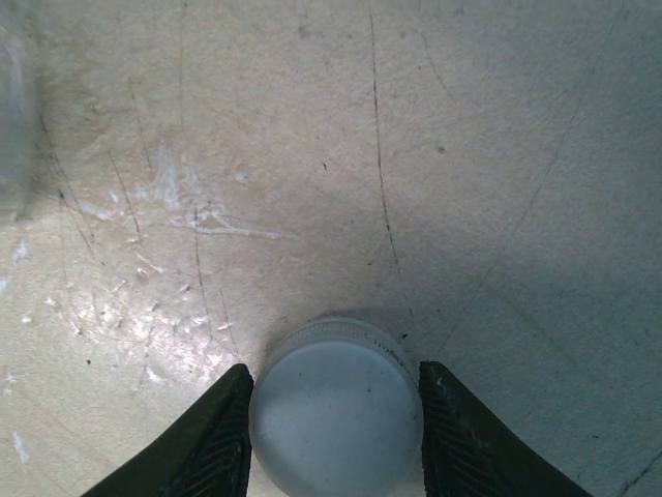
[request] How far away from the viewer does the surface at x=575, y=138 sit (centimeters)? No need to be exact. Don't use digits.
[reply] ten centimetres
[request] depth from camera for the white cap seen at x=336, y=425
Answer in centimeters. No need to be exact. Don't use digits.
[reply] nine centimetres
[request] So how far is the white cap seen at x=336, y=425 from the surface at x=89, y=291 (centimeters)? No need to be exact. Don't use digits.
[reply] seven centimetres
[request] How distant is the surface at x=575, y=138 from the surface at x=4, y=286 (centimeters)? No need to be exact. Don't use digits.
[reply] fifteen centimetres
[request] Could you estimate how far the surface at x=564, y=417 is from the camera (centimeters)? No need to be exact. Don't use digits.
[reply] ten centimetres
